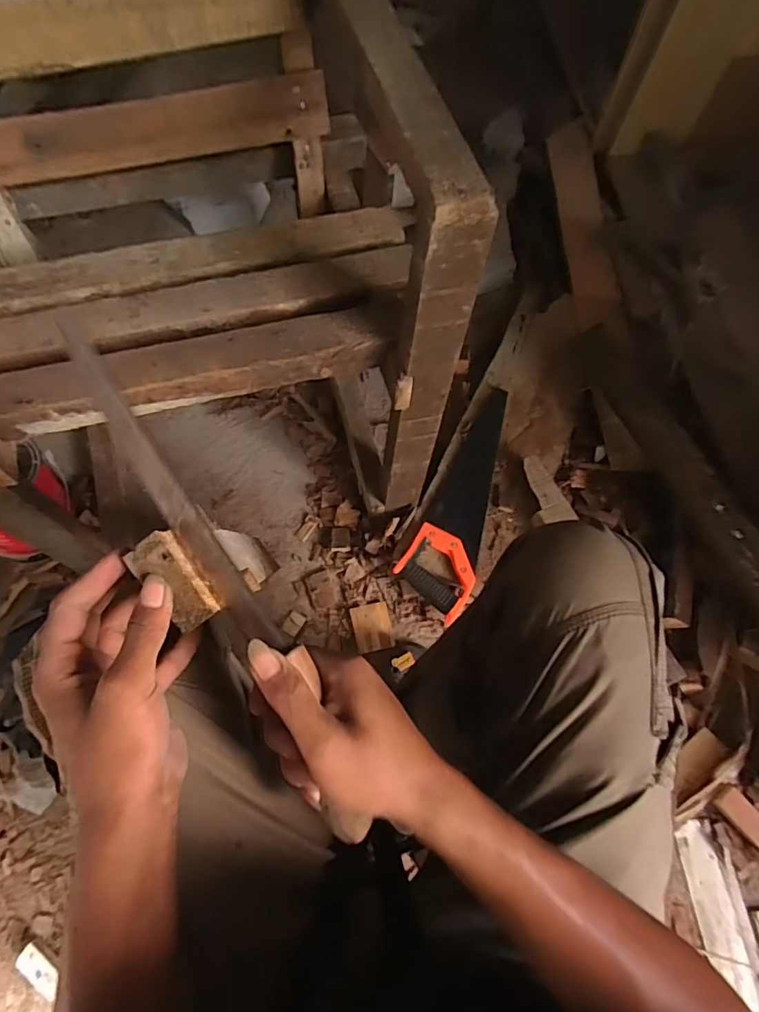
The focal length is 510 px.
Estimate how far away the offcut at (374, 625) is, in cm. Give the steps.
Edge pixels: (366, 604), (378, 651)
Physical size: about 7.8 cm
Size in the image = sqrt((378 - 366)^2 + (651 - 604)^2) = 49 px
Depth = focal length * physical size / size in the image = 510 * 7.8 / 49 = 81.2 cm
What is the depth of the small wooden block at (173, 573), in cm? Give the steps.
Edge pixels: (144, 539), (204, 623)
Physical size: about 6.2 cm
Size in the image = sqrt((204 - 144)^2 + (623 - 539)^2) = 103 px
Depth = focal length * physical size / size in the image = 510 * 6.2 / 103 = 30.7 cm
